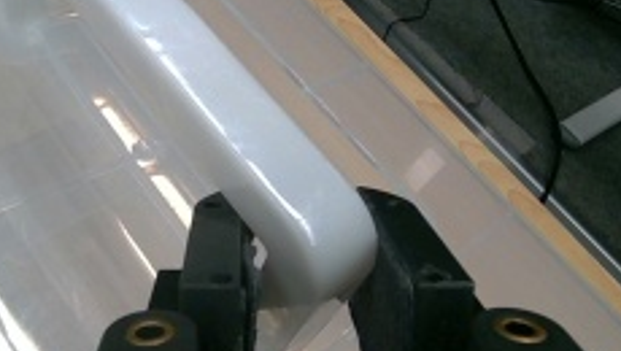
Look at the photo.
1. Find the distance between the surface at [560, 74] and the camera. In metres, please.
approx. 1.509 m
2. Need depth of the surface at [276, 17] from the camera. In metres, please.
approx. 0.332 m
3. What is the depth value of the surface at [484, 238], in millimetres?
approx. 285 mm
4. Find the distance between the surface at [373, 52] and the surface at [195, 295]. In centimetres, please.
approx. 27.6 cm
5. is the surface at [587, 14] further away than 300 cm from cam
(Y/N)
N
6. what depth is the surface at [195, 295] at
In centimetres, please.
approx. 7.4 cm
